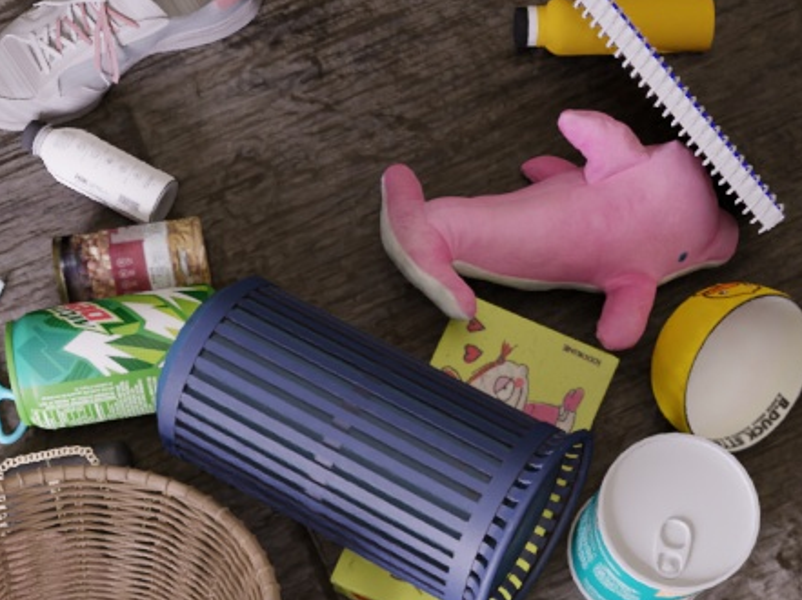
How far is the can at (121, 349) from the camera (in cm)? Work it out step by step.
Edges: (6, 328), (210, 297)
Physical size ≈ 14.2 cm
Size in the image = √((210 - 6)² + (328 - 297)²) = 206 px
Focal length ≈ 1670 px
Depth = focal length · physical size / size in the image = 1670 · 14.2 / 206 = 115.1 cm
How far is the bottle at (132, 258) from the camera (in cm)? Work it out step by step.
Edges: (54, 268), (205, 248)
Physical size ≈ 10.8 cm
Size in the image = √((205 - 54)² + (268 - 248)²) = 152 px
Depth = focal length · physical size / size in the image = 1670 · 10.8 / 152 = 118.7 cm
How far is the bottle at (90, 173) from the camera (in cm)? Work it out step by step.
Edges: (24, 130), (171, 207)
Physical size ≈ 12.0 cm
Size in the image = √((171 - 24)² + (207 - 130)²) = 166 px
Depth = focal length · physical size / size in the image = 1670 · 12.0 / 166 = 120.7 cm
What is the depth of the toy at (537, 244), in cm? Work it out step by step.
Edges: (379, 185), (733, 257)
Physical size ≈ 24.6 cm
Size in the image = √((733 - 379)² + (257 - 185)²) = 361 px
Depth = focal length · physical size / size in the image = 1670 · 24.6 / 361 = 113.8 cm
